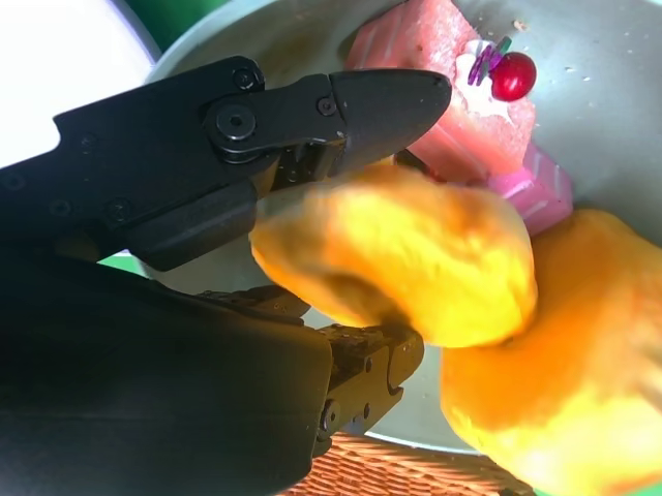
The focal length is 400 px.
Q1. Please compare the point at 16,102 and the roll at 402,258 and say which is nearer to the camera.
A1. the roll at 402,258

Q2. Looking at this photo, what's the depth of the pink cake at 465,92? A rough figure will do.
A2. 13 centimetres

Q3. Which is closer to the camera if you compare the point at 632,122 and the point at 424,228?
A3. the point at 424,228

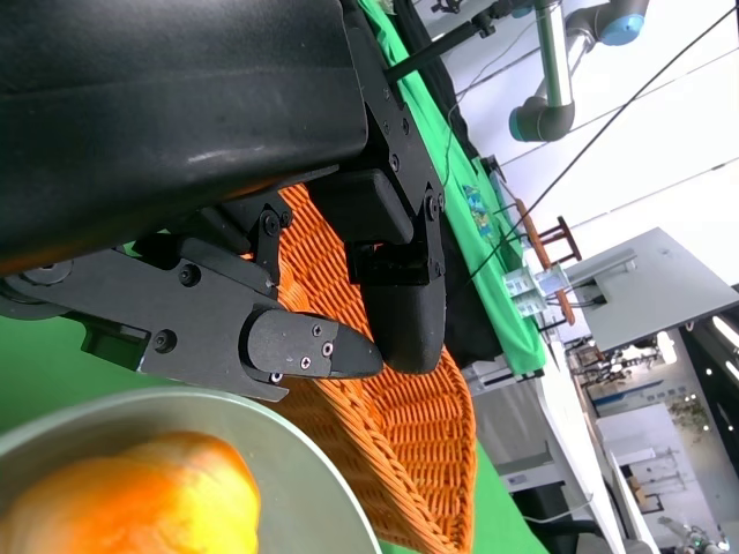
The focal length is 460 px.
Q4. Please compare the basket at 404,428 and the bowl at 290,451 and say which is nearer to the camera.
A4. the bowl

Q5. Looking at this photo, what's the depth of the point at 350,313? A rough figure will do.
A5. 40 centimetres

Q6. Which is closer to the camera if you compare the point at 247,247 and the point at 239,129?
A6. the point at 239,129

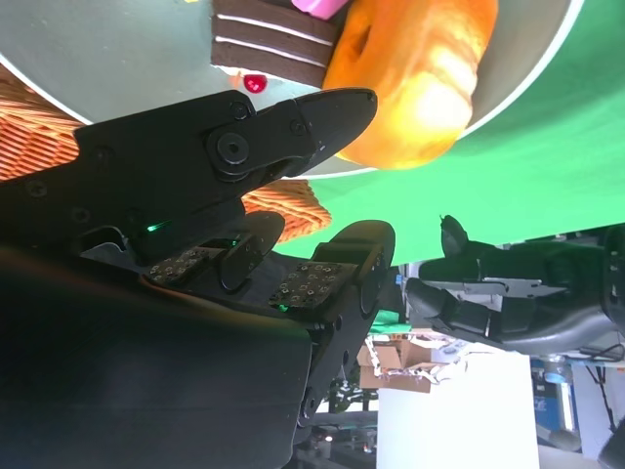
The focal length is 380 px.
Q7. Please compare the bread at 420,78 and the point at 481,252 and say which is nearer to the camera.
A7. the bread at 420,78

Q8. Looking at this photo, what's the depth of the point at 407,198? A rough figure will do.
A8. 48 centimetres

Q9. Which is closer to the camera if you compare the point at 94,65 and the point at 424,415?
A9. the point at 94,65

